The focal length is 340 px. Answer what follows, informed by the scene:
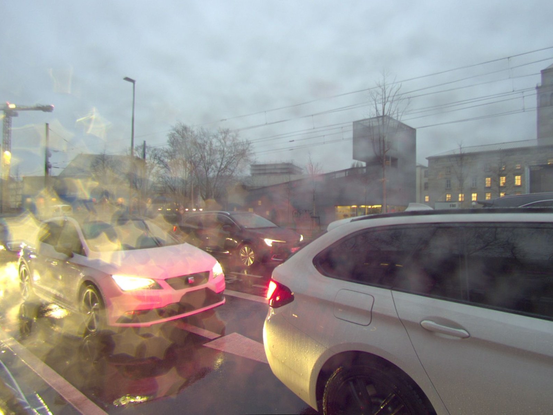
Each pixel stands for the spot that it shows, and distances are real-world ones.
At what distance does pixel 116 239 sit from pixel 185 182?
6195cm

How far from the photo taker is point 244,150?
77.9 meters

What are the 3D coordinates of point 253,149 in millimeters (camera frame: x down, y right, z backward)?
(-12646, -5207, -77859)

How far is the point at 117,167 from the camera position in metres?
71.1

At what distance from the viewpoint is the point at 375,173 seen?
4275 cm

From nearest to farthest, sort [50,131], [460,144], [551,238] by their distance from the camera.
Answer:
1. [551,238]
2. [460,144]
3. [50,131]

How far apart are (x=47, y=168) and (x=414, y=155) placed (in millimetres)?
44533

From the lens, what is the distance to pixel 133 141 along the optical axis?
19.8 meters

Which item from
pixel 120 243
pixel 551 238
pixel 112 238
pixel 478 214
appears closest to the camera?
pixel 551 238

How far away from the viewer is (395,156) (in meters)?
44.0

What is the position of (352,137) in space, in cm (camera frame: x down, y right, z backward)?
(-892, 1008, -4519)

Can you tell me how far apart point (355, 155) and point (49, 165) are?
34198mm

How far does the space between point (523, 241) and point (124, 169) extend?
7622 cm

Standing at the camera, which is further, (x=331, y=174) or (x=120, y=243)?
(x=331, y=174)

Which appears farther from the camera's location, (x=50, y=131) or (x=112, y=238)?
(x=50, y=131)

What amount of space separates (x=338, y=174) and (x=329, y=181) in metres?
1.67

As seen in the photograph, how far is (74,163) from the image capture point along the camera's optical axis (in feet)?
125

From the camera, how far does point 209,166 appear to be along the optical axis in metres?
71.7

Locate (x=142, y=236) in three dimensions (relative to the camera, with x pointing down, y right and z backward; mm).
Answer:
(511, -2418, -6310)

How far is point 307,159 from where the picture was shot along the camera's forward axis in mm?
25745

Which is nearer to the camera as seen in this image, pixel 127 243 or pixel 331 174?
pixel 127 243

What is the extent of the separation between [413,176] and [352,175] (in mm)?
9566

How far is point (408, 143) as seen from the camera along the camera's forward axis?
154 ft
